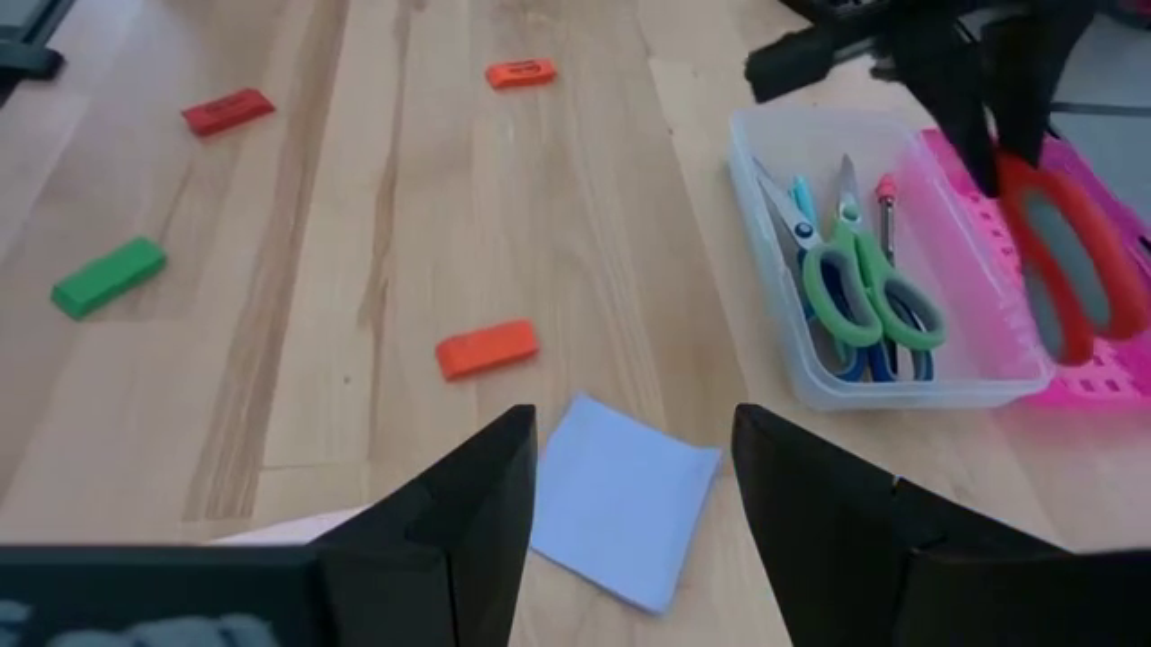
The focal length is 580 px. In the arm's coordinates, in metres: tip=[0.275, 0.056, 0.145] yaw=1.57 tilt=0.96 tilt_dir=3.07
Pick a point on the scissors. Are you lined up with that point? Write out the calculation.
Scissors: pixel (1085, 288)
Where the gripper would land, going straight down: (564, 588)
Gap right in the image ≈ 0.192 m
Gap up in the image ≈ 0.092 m
Image right, in the arm's axes = (cos(yaw), sin(yaw)) = (cos(1.57), sin(1.57)) = (0.001, 1.000)
Image up, in the arm's axes = (-sin(yaw), cos(yaw)) = (-1.000, 0.001)
Move = gap right × image right + gap up × image up = 0.192 × (0.001, 1.000) + 0.092 × (-1.000, 0.001) = (-0.092, 0.192) m
Target = tip + move = (0.275, 0.056) + (-0.092, 0.192) = (0.183, 0.248) m
Length of the move = √((-0.092)² + 0.192²) = 0.213 m
Lined up (within 0.02 m)? 0.213 ≥ 0.02, so no
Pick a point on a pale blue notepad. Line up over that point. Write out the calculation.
Pale blue notepad: pixel (621, 477)
Where the gripper would land, going straight down: (564, 588)
Gap right in the image ≈ 0.025 m
Gap up in the image ≈ 0.047 m
Image right, in the arm's axes = (cos(yaw), sin(yaw)) = (cos(1.57), sin(1.57)) = (0.001, 1.000)
Image up, in the arm's axes = (-sin(yaw), cos(yaw)) = (-1.000, 0.001)
Move = gap right × image right + gap up × image up = 0.025 × (0.001, 1.000) + 0.047 × (-1.000, 0.001) = (-0.047, 0.025) m
Target = tip + move = (0.275, 0.056) + (-0.047, 0.025) = (0.228, 0.081) m
Length of the move = √((-0.047)² + 0.025²) = 0.053 m
Lined up before moving (within 0.02 m)? 0.053 ≥ 0.02, so no
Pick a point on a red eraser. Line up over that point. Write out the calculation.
Red eraser: pixel (241, 106)
Where the gripper would land, going straight down: (564, 588)
Gap right in the image ≈ -0.210 m
Gap up in the image ≈ 0.275 m
Image right, in the arm's axes = (cos(yaw), sin(yaw)) = (cos(1.57), sin(1.57)) = (0.001, 1.000)
Image up, in the arm's axes = (-sin(yaw), cos(yaw)) = (-1.000, 0.001)
Move = gap right × image right + gap up × image up = -0.210 × (0.001, 1.000) + 0.275 × (-1.000, 0.001) = (-0.275, -0.210) m
Target = tip + move = (0.275, 0.056) + (-0.275, -0.210) = (0.000, -0.154) m
Length of the move = √((-0.275)² + (-0.210)²) = 0.346 m
Lined up before moving (within 0.02 m)? 0.346 ≥ 0.02, so no
